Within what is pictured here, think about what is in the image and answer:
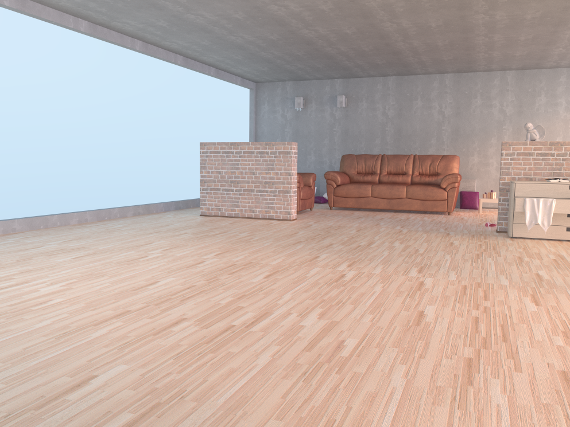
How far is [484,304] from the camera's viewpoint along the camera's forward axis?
283 centimetres

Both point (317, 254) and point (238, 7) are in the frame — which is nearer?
point (317, 254)

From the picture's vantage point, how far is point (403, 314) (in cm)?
260

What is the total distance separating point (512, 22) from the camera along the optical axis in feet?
19.7

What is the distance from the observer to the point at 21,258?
13.1ft

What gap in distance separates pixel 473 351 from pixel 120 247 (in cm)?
332

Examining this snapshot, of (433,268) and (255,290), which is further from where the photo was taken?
(433,268)

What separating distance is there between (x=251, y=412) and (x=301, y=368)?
0.38 m

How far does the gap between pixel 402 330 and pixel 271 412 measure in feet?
3.25

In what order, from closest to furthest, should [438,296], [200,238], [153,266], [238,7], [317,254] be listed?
[438,296] → [153,266] → [317,254] → [200,238] → [238,7]

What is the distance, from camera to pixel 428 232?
5.82 m

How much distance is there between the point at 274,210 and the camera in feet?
22.7

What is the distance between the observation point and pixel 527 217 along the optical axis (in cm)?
517

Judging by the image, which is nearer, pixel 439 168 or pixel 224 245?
pixel 224 245

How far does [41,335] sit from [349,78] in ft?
28.8

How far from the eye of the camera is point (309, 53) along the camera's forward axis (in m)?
7.86

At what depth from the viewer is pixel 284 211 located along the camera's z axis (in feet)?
22.6

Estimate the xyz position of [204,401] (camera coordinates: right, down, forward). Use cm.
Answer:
(-26, 60, 163)

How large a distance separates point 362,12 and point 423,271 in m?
3.38

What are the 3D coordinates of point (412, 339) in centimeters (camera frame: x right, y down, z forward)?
(56, 55, 224)

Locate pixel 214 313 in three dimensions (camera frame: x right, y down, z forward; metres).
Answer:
(-0.36, 0.51, 2.58)

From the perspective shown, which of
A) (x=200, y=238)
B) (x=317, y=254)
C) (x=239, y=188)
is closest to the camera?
(x=317, y=254)

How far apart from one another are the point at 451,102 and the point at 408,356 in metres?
8.25
